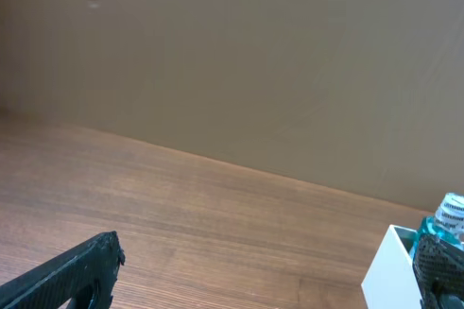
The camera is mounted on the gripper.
Distance from the fingertips to the bottle @ (447, 224): 290 mm.
